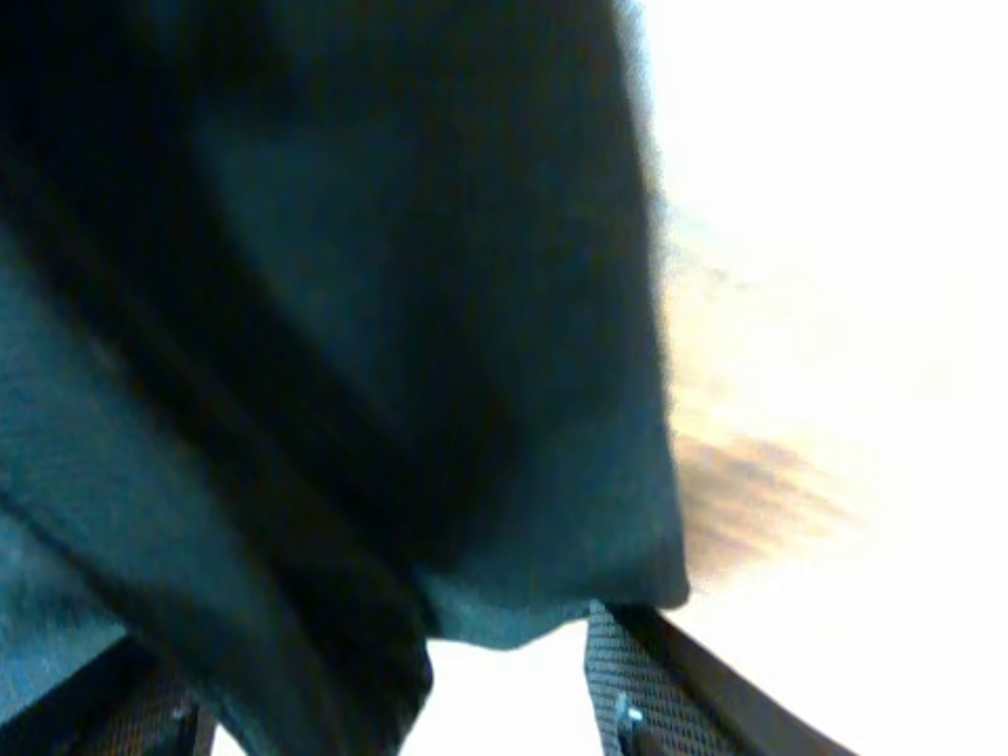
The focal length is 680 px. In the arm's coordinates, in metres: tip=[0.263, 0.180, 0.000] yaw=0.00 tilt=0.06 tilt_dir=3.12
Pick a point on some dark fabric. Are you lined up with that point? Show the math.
Dark fabric: pixel (301, 192)
Where the gripper would land: (410, 553)
Error right in the image ≈ -0.015 m
Error up in the image ≈ 0.056 m
Image right, in the arm's axes = (cos(yaw), sin(yaw)) = (cos(0.00), sin(0.00)) = (1.000, 0.000)
Image up, in the arm's axes = (-sin(yaw), cos(yaw)) = (0.000, 1.000)
Move = error right × image right + error up × image up = -0.015 × (1.000, 0.000) + 0.056 × (0.000, 1.000) = (-0.015, 0.056) m
Goal = tip + move = (0.263, 0.180) + (-0.015, 0.056) = (0.248, 0.236) m
Distance to move = √((-0.015)² + 0.056²) = 0.058 m
Lined up (within 0.02 m)? 0.058 ≥ 0.02, so no
